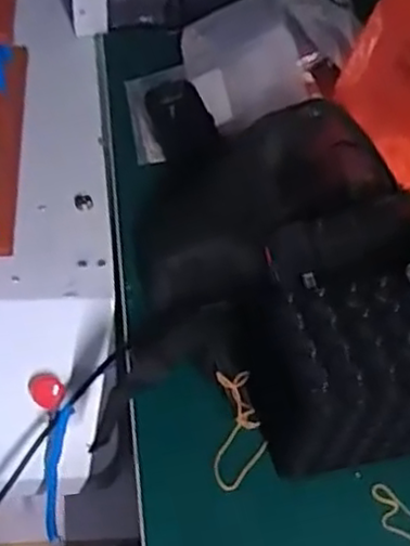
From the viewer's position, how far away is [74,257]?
70.0 centimetres

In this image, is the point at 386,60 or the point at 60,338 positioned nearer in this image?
the point at 60,338

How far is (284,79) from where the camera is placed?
80.9 cm

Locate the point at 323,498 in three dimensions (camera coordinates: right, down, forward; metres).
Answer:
(0.091, 0.173, 0.561)

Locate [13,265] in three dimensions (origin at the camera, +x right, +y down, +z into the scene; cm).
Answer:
(-17.1, -0.5, 67.7)

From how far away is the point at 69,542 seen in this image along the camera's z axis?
73.4 cm

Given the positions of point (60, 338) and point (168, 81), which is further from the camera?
point (168, 81)

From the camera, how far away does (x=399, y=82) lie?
745 millimetres

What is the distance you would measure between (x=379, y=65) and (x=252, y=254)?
0.734 feet

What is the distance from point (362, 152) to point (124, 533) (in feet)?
1.403

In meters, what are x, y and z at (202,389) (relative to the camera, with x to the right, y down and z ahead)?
(-0.002, 0.092, 0.588)

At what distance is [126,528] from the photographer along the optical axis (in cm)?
73.2

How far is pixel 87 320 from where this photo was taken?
0.663 m

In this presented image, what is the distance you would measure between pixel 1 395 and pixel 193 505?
21.1cm

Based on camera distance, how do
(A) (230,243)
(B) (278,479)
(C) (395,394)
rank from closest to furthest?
(C) (395,394), (B) (278,479), (A) (230,243)

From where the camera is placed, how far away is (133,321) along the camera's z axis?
64.2 centimetres

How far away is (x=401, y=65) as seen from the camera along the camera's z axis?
73.2cm

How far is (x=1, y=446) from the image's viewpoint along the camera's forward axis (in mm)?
665

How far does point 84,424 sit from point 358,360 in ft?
0.910

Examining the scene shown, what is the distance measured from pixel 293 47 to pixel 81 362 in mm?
375

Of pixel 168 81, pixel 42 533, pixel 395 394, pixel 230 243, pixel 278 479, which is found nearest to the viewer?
pixel 395 394

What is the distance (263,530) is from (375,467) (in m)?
0.099
